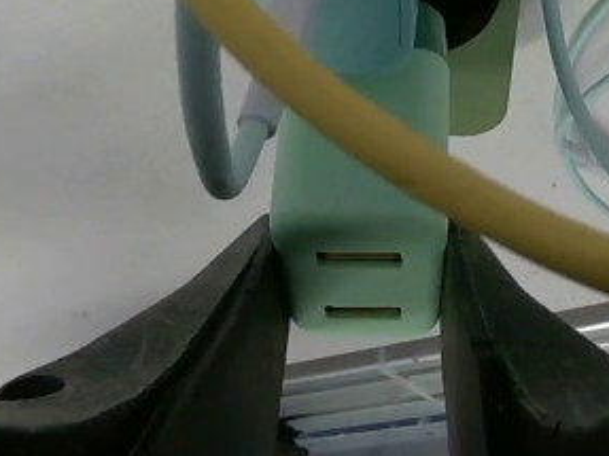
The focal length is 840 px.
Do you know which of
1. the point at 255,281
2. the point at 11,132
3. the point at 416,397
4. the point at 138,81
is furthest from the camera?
the point at 416,397

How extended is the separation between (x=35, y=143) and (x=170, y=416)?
0.231m

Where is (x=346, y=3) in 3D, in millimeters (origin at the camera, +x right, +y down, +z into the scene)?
(5, -29, 105)

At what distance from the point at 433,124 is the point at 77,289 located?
0.289 meters

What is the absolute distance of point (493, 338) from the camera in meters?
0.089

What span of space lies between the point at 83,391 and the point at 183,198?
0.227 m

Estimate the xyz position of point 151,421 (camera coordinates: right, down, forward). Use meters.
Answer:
(-0.012, 0.015, 0.070)

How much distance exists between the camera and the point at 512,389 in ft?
0.240

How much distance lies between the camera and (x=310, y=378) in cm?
43.2

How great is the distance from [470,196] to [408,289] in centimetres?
8.4

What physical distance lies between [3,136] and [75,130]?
0.093 feet

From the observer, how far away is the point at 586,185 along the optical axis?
0.247 m

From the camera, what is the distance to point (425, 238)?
0.405ft

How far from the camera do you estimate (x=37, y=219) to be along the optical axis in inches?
13.09

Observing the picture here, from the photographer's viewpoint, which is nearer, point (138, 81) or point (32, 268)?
point (138, 81)

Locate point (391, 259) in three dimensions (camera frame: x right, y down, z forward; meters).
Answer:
(0.014, 0.005, 0.129)

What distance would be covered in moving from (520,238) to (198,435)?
4.3cm

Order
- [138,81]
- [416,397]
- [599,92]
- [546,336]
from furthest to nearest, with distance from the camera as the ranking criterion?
[416,397], [138,81], [599,92], [546,336]

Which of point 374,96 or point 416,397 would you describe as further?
point 416,397

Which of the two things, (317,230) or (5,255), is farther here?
(5,255)

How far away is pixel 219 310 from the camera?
0.101 metres

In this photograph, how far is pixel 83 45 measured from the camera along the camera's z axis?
0.236 metres

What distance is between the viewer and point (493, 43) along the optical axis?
0.547ft
